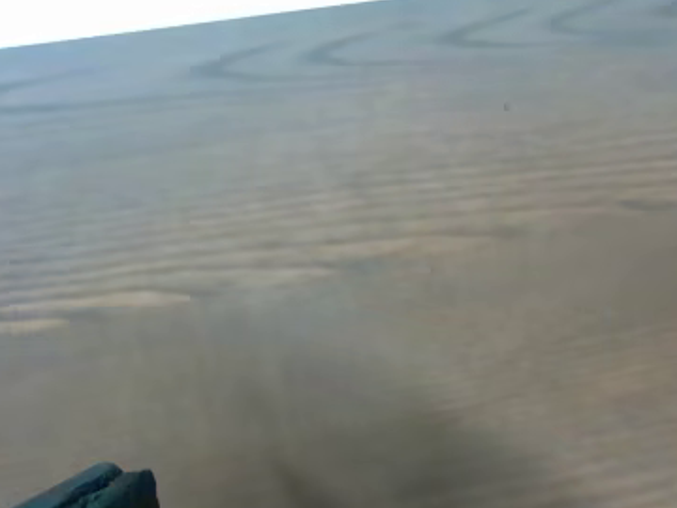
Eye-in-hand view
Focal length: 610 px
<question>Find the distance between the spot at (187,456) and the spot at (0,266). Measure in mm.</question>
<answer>176 mm</answer>
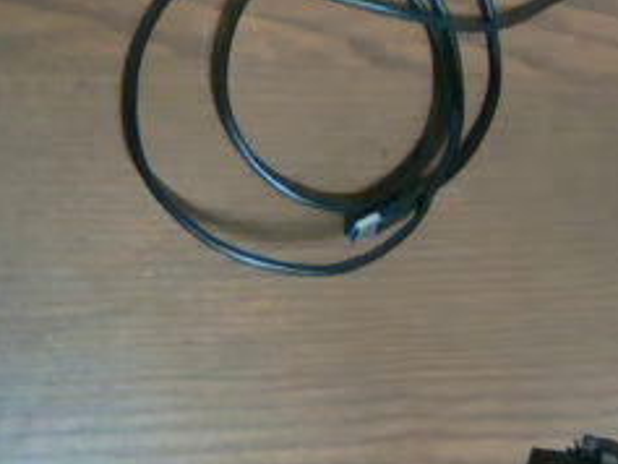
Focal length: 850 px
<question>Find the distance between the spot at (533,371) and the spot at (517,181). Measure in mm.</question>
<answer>85 mm</answer>
